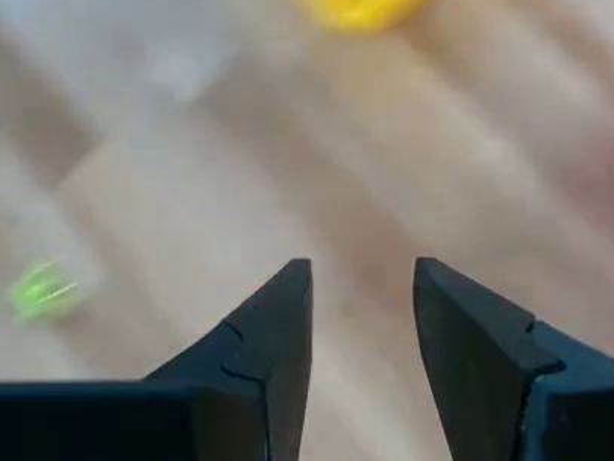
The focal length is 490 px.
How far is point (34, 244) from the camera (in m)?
0.245
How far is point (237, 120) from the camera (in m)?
0.233
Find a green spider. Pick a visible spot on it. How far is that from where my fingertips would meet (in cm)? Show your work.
Where the fingertips would meet: pixel (371, 278), depth ≈ 10.9 cm
Green spider: pixel (43, 294), depth ≈ 24.3 cm
Forward = object depth - fingertip depth = 24.3 - 10.9 = 13.4 cm
Right of the fingertips ≈ -15.1 cm
Down from the fingertips ≈ 3.1 cm
Total distance = sqrt(forward^2 + right^2 + down^2) = sqrt(13.4^2 + (-15.1)^2 + 3.1^2) = 20.4 cm
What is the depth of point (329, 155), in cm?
22.6
